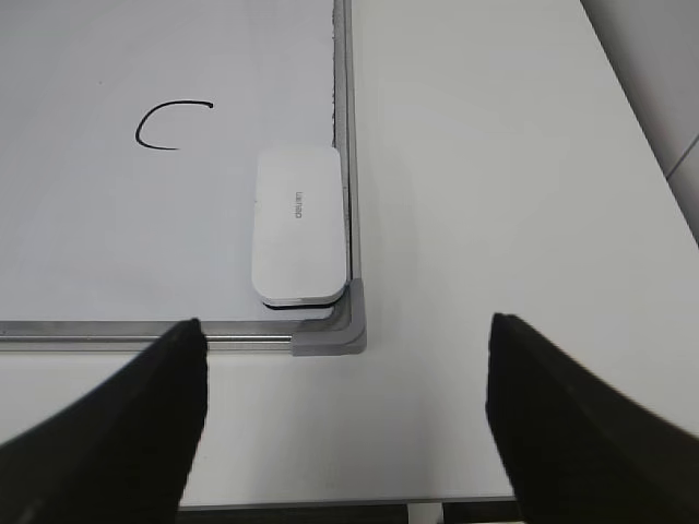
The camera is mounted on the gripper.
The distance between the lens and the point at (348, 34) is 52.2 cm.
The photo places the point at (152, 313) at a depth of 33.7 cm.
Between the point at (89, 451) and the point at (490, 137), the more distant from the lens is the point at (490, 137).
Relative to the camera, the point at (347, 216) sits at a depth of 39.0 cm.
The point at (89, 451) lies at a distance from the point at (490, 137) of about 42.3 cm.
